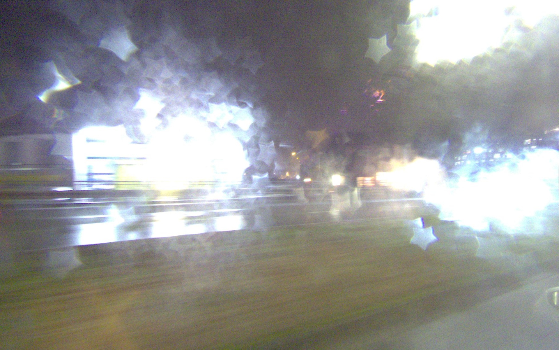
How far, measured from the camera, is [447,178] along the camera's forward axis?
804 centimetres

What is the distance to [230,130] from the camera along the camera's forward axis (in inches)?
660

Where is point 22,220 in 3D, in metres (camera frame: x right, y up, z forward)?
(-9.11, -1.46, 10.07)

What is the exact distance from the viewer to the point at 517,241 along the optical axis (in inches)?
233

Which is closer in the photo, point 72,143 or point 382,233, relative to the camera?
point 382,233

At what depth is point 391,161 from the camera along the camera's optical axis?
3647 centimetres

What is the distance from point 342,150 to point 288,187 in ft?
60.6

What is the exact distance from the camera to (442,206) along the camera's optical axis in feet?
26.5

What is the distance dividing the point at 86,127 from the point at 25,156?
4645 millimetres

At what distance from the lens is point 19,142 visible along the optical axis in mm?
21532

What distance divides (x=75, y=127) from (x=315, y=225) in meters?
22.7

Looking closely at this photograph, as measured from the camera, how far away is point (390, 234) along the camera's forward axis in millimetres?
6782

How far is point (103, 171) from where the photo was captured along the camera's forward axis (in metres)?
25.0

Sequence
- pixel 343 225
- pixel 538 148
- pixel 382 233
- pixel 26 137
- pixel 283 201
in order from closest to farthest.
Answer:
1. pixel 382 233
2. pixel 343 225
3. pixel 538 148
4. pixel 283 201
5. pixel 26 137

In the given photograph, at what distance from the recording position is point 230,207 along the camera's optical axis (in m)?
14.1

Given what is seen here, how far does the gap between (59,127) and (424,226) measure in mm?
25602

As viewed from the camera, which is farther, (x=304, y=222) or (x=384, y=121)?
(x=304, y=222)

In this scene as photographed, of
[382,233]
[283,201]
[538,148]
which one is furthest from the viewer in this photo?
[283,201]

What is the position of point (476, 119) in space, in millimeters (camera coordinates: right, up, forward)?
(6613, 1877, 9750)

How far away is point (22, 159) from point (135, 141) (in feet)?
26.1

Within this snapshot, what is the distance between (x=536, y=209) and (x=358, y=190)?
9.15 meters

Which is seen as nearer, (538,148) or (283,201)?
(538,148)

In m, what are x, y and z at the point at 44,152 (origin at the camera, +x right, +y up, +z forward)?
(-18.24, 1.83, 22.03)
